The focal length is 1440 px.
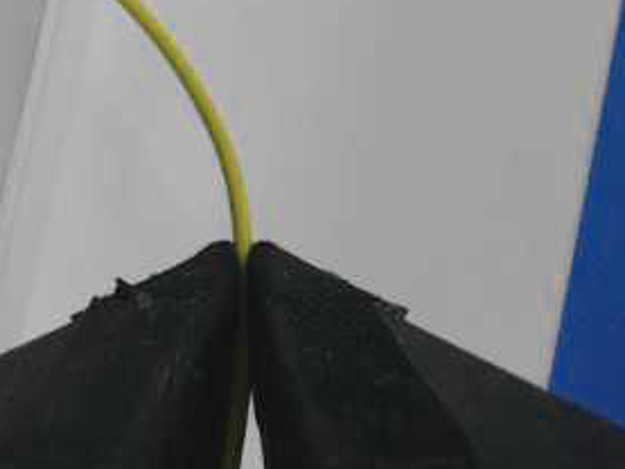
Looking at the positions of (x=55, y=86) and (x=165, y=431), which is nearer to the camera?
(x=165, y=431)

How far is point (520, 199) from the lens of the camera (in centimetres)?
23.1

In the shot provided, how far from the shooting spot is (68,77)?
0.714ft

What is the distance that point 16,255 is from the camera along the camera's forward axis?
213 mm

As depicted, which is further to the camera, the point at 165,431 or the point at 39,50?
the point at 39,50

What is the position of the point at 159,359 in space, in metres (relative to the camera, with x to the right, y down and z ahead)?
(-0.011, 0.009, 0.106)

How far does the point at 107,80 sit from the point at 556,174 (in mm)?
73

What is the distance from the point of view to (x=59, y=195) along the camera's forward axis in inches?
8.61

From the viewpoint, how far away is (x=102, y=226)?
22.0 cm

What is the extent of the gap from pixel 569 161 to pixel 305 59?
45 millimetres

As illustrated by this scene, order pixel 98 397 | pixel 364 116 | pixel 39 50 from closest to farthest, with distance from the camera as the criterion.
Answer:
pixel 98 397 → pixel 39 50 → pixel 364 116

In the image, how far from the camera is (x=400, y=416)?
9.4 centimetres

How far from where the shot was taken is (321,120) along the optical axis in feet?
0.741

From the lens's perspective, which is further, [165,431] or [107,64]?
[107,64]

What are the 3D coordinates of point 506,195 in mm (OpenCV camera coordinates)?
(31, -6, 231)

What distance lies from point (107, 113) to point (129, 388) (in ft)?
0.420

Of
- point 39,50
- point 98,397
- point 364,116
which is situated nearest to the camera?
point 98,397

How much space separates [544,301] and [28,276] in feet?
0.269

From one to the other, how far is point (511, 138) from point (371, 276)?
31 millimetres

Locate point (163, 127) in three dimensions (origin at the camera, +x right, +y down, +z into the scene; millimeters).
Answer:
(-23, -17, 222)

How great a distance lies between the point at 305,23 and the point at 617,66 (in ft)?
0.166

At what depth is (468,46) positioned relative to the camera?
22.9 cm

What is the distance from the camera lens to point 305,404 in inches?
3.91
